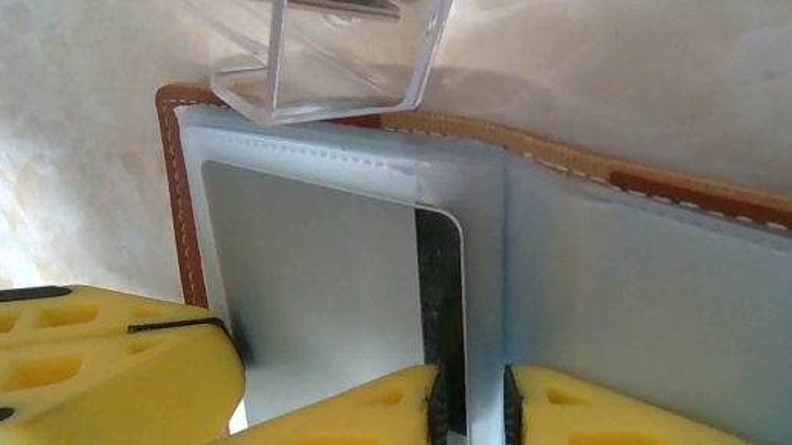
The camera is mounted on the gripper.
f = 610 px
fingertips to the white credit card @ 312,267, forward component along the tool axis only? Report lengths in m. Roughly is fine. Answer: About 0.02 meters, forward only.
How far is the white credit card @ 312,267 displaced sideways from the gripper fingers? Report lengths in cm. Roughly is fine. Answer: Roughly 3 centimeters to the left for the white credit card @ 312,267.
